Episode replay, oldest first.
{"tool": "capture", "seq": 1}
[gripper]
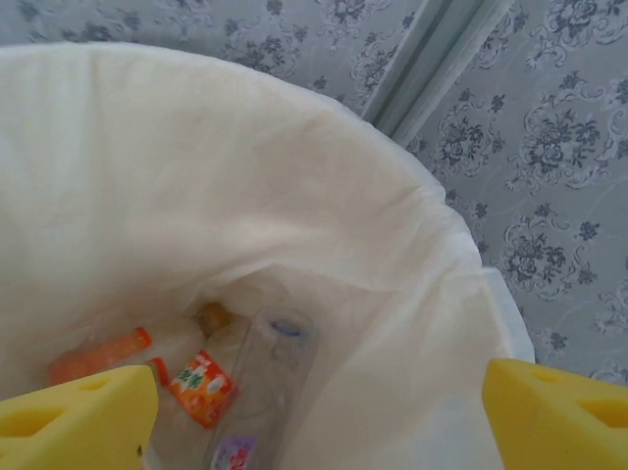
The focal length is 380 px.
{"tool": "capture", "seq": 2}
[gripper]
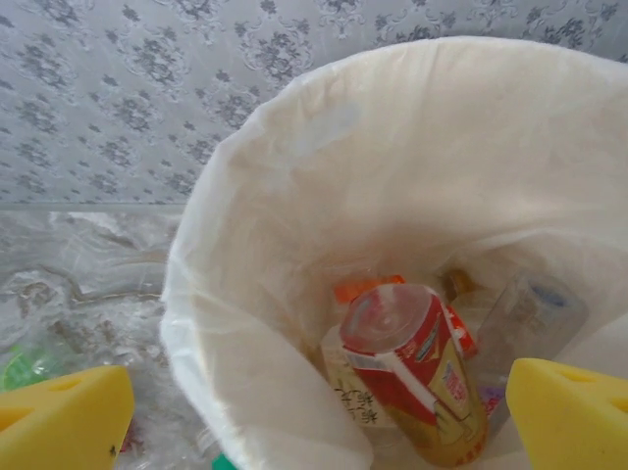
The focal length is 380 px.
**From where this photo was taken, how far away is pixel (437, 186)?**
Approximately 31.8 centimeters.

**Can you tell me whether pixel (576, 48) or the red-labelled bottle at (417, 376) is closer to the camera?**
The red-labelled bottle at (417, 376).

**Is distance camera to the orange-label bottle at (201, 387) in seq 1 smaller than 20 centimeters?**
No.

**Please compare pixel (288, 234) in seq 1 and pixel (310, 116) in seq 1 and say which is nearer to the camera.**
Pixel (310, 116) in seq 1.

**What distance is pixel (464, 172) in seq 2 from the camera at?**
Approximately 30.3 centimeters.

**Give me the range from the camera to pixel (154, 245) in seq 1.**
Approximately 27.2 centimeters.

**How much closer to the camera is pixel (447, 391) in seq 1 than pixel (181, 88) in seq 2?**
21.5 centimeters.

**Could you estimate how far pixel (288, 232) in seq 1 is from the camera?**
Approximately 26.0 centimeters.

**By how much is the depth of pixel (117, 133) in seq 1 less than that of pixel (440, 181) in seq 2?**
11.7 centimeters.

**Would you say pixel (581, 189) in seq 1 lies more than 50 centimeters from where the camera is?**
No.

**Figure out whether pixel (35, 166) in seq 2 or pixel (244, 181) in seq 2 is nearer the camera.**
Pixel (244, 181) in seq 2.

